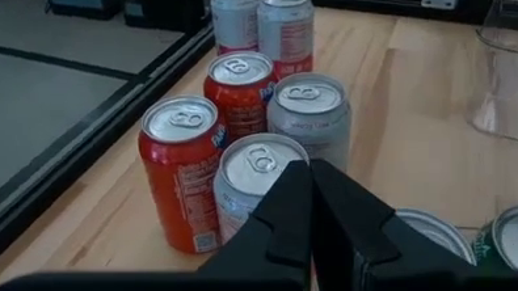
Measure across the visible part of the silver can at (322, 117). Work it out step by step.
Actual size ~ 6.1 cm
Edges: (274, 97), (349, 129)
Size in the image = sqrt((349 - 274)**2 + (129 - 97)**2) = 82 px
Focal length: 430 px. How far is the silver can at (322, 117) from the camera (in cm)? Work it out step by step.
Distance = focal length * actual size / size in the image = 430 * 6.1 / 82 = 32.0 cm
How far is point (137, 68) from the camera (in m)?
2.321
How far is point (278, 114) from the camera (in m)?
0.313
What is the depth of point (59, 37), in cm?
269.3
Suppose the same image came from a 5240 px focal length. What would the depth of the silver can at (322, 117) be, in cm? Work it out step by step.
Distance = focal length * actual size / size in the image = 5240 * 6.1 / 82 = 389.8 cm
